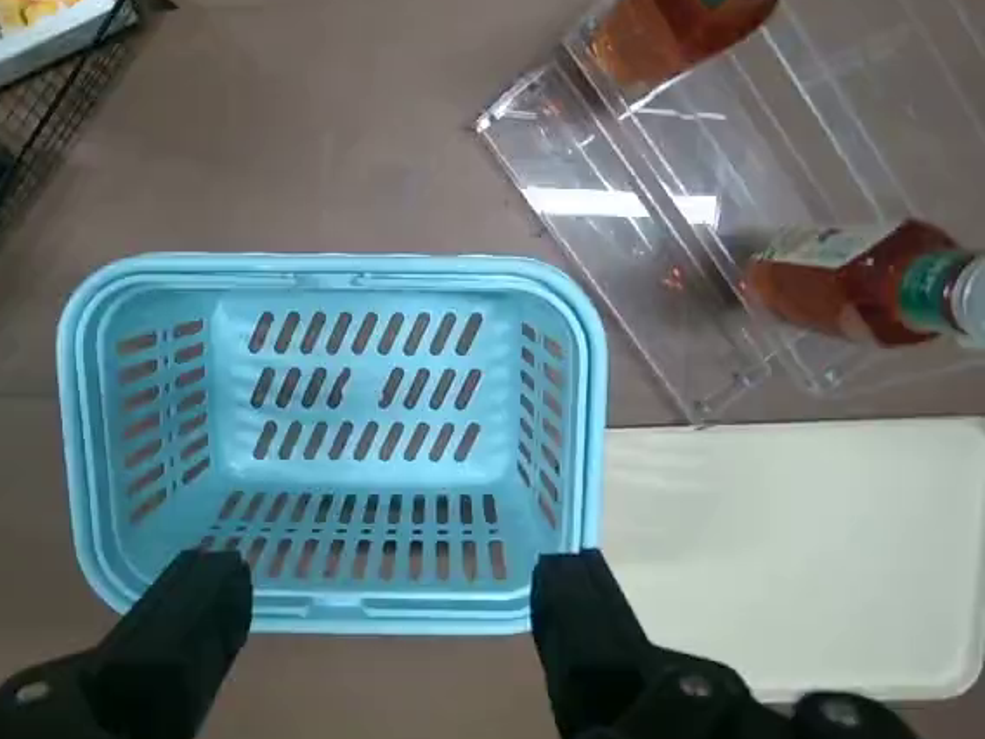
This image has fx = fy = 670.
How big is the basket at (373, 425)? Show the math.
Real span ≈ 32.0 cm
Edge pixels: (65, 440), (601, 447)
Span in pixels = √((601 − 65)² + (447 − 440)²) = 536 px
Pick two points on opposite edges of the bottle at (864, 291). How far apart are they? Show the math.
Real span ≈ 6.3 cm
Edge pixels: (864, 228), (864, 340)
Span in pixels = 340 − 228 = 112 px
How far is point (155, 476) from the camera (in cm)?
47.9
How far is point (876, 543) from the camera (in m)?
0.594
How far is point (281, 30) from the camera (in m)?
0.529
